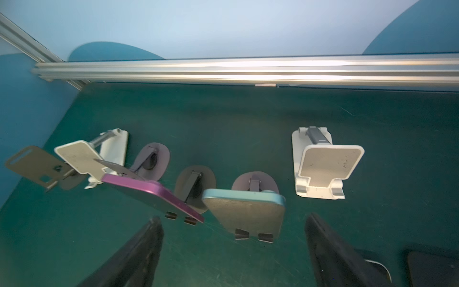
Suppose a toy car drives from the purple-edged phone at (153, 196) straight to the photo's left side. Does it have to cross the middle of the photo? no
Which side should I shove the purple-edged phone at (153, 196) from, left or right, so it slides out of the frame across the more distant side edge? left
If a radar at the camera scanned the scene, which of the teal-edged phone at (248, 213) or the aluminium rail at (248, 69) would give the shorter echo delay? the teal-edged phone
